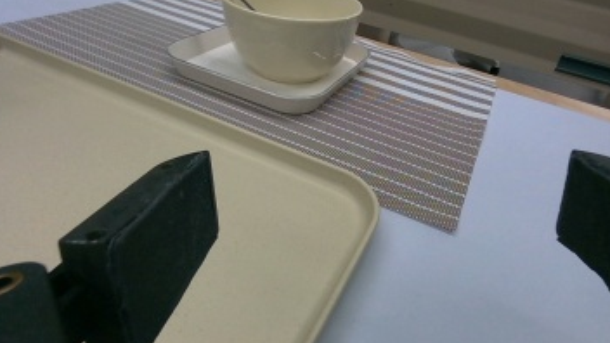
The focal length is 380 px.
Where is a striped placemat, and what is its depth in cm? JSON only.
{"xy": [397, 129], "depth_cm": 30.1}
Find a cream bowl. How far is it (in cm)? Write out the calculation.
Location: (292, 35)
Opposite edges: (229, 31), (354, 31)
Span in the image = 354 − 229 = 125 px
Physical span ≈ 10.0 cm
Depth = focal length × physical span / span in the image = 380 × 10.0 / 125 = 30.4 cm
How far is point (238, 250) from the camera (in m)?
0.181
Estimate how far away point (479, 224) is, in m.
0.225
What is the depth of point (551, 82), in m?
1.446
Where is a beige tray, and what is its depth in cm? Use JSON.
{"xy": [84, 130], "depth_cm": 23.8}
